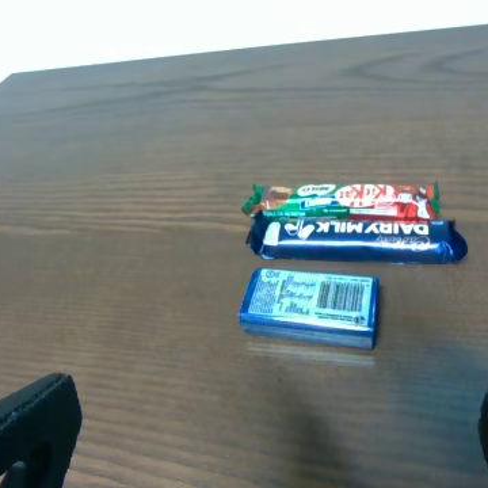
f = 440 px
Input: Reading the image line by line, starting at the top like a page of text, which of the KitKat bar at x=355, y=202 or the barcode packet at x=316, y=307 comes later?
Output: the barcode packet
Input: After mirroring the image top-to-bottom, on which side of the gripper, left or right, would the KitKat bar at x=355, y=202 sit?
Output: right
